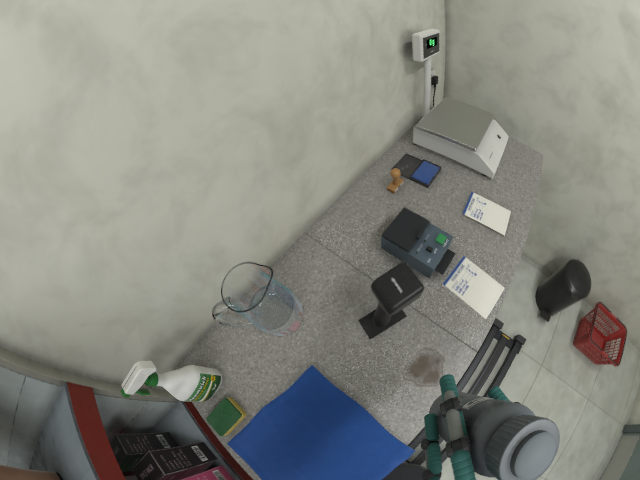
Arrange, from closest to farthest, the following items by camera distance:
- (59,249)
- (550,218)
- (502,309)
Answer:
(59,249) → (550,218) → (502,309)

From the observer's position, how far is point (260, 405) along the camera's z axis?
478 millimetres

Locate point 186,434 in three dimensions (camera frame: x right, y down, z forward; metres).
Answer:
(-0.441, 0.643, 0.525)

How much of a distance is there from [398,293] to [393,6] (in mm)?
789

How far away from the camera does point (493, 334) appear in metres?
1.08

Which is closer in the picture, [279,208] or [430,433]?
[430,433]

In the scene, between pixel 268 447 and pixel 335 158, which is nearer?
pixel 268 447

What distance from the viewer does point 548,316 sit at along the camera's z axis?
99.9 centimetres

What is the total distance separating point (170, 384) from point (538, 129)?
161.3 cm

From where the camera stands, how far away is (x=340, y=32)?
413 mm

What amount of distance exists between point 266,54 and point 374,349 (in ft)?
2.14

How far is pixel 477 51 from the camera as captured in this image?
0.68m

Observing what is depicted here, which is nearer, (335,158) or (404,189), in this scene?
(335,158)

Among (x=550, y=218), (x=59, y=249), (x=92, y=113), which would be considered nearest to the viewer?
(x=92, y=113)

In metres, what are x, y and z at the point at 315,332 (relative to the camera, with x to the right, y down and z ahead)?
(-0.011, 0.224, 0.556)

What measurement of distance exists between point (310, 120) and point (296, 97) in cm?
7.4

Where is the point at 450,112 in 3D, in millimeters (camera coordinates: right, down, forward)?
(504, -492, 747)

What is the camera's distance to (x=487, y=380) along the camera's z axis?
98.5cm

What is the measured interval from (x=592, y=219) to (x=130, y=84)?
1.80m

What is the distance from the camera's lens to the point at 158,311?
45.0 centimetres

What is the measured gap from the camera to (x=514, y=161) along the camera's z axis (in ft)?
2.26

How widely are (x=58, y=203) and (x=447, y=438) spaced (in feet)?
1.92

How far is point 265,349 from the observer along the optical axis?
55.6cm
